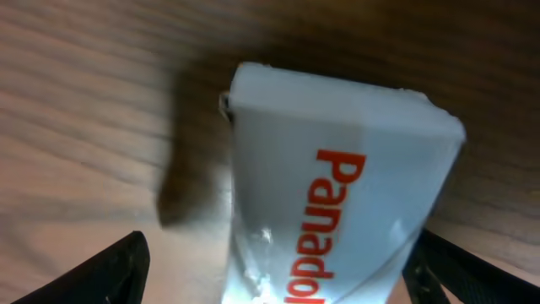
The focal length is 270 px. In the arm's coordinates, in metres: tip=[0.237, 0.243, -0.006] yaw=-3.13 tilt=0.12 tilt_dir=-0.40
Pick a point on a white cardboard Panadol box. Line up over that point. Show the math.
White cardboard Panadol box: pixel (348, 144)
Spot straight below the gripper: (269, 236)
Error right in the image ≈ 0.019 m
Error up in the image ≈ 0.049 m
Image right, in the arm's axes = (cos(yaw), sin(yaw)) = (cos(-3.13), sin(-3.13)) = (-1.000, -0.012)
Image up, in the arm's axes = (-sin(yaw), cos(yaw)) = (0.012, -1.000)
Move = error right * image right + error up * image up = 0.019 * (-1.000, -0.012) + 0.049 * (0.012, -1.000) = (-0.018, -0.049) m
New position = tip + move = (0.237, 0.243) + (-0.018, -0.049) = (0.219, 0.194) m
Distance to move = sqrt((-0.018)^2 + (-0.049)^2) = 0.052 m
Lined up before the move (within 0.02 m)? 0.052 >= 0.02, so no
